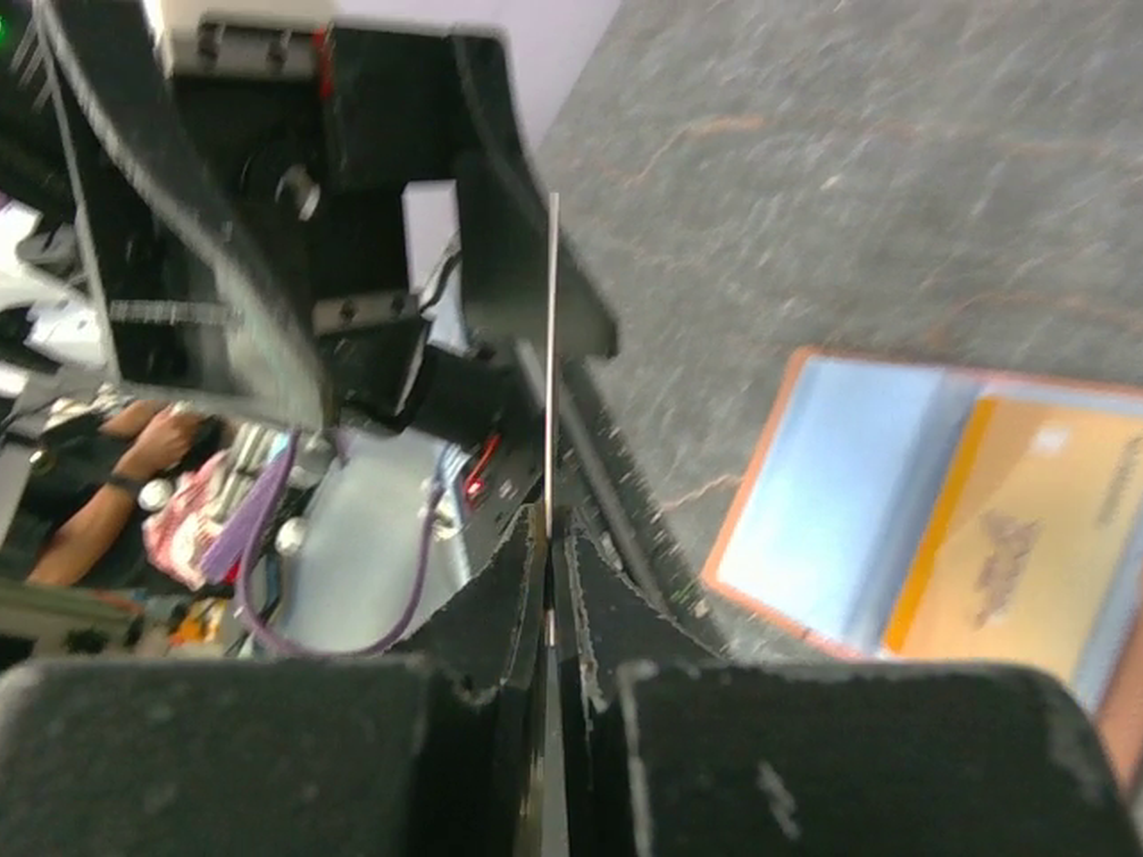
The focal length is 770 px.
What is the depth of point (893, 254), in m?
0.297
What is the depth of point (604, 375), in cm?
44.9
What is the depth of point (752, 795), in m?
0.029
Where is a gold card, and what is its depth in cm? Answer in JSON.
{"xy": [1054, 463], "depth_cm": 21.3}
